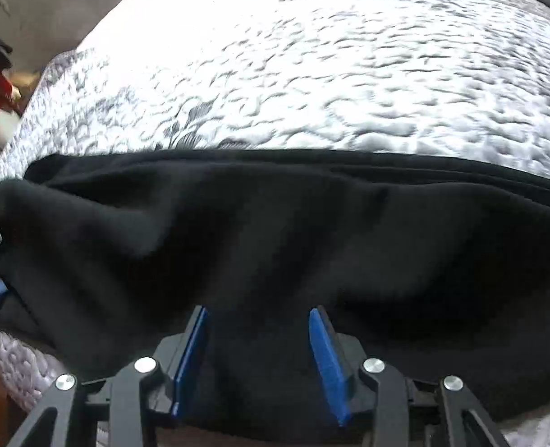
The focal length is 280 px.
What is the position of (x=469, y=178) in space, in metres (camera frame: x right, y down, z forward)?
(0.115, -0.029, 0.133)

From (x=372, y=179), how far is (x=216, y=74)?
0.623ft

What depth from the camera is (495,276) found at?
0.346 ft

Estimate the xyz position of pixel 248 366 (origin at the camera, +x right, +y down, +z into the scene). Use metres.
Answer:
(-0.012, 0.070, 0.122)

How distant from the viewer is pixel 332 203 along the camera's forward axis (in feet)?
0.470

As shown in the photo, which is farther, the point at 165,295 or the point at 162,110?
the point at 162,110

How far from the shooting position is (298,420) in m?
0.105

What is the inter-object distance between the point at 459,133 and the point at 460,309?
11.7 centimetres

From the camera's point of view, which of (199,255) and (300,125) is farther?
(300,125)

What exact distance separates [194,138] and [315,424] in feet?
0.688

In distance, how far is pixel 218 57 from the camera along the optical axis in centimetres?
25.9

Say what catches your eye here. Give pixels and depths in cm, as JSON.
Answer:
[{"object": "pants", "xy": [258, 230], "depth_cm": 14.4}, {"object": "mattress", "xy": [348, 63], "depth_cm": 20.3}]

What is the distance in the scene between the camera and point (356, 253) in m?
0.132

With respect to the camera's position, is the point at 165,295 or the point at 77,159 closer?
the point at 165,295

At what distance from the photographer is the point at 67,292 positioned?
14.5 cm

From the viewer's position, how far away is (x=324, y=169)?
15.6cm

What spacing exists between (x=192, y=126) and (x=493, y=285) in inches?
9.35

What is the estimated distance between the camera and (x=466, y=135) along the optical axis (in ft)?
0.493
